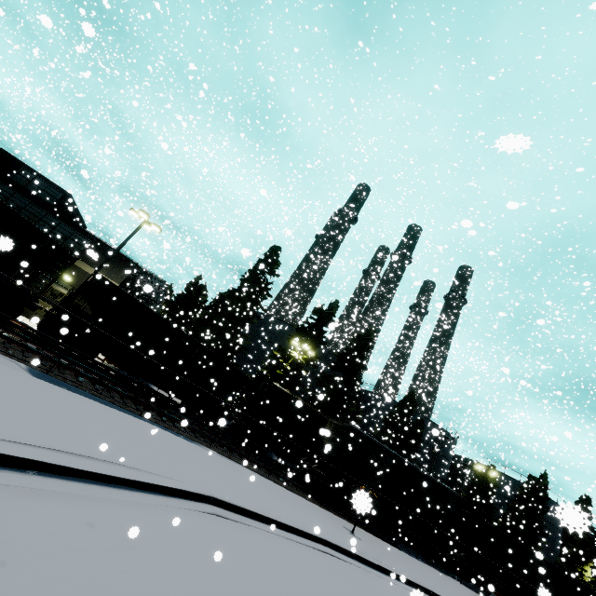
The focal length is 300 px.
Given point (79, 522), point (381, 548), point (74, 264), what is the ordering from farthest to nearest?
point (74, 264)
point (381, 548)
point (79, 522)

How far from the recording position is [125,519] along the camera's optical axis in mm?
5277

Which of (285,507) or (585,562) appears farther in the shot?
(585,562)

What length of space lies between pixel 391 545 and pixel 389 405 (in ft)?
80.4

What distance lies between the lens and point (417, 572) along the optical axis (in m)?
14.7

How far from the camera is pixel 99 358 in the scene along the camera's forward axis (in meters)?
23.1

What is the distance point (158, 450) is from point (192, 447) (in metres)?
3.42

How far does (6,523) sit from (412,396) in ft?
131

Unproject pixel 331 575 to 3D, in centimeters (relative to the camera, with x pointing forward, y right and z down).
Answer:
(852, 95, 795)

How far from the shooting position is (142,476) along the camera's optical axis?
6.54 metres

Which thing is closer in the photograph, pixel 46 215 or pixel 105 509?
pixel 105 509

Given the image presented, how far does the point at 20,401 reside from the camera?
6.71 metres

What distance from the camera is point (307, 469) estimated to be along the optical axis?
19.5 m

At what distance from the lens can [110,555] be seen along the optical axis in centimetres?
423

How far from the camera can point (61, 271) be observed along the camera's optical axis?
1507cm

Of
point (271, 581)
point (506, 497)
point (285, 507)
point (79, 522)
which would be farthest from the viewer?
point (506, 497)

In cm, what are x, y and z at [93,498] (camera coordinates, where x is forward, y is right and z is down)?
(531, -364, 358)

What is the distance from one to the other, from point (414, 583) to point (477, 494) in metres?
33.4

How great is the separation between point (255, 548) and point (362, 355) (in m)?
26.2

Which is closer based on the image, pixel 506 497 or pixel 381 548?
pixel 381 548

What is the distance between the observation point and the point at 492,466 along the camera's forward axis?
127ft

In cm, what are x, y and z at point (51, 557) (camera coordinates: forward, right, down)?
(363, -300, 316)

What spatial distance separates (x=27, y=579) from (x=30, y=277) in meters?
18.2
